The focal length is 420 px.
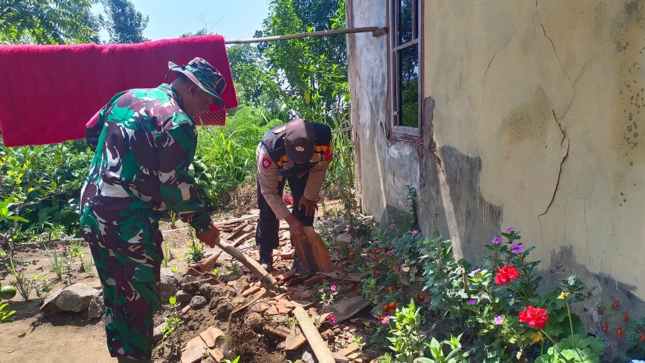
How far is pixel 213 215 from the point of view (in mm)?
7172

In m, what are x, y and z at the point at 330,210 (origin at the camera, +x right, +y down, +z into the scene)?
(0.11, 0.41, 6.11)

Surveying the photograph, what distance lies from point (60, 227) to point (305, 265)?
11.8ft

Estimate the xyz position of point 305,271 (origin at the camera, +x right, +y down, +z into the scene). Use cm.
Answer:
(-18, 92, 435)

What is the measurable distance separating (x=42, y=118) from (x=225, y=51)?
158cm

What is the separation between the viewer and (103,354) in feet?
10.6

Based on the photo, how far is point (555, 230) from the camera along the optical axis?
2152 mm

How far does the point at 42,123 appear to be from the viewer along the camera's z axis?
3426 mm

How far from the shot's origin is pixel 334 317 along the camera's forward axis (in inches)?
128

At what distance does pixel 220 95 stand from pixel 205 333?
204cm

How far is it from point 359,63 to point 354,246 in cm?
249

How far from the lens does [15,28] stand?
25.4 feet

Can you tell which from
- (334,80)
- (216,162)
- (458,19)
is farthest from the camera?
(334,80)

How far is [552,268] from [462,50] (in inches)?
62.0

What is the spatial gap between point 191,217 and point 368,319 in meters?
1.56

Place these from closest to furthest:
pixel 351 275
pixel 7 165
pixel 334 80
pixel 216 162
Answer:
1. pixel 351 275
2. pixel 7 165
3. pixel 216 162
4. pixel 334 80

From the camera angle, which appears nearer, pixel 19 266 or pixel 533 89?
pixel 533 89

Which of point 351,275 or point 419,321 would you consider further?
point 351,275

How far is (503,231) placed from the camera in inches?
103

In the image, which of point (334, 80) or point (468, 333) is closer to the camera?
point (468, 333)

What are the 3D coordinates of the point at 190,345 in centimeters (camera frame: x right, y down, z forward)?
(-99, 122, 316)

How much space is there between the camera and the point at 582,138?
6.30ft

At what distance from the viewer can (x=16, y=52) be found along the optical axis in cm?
328
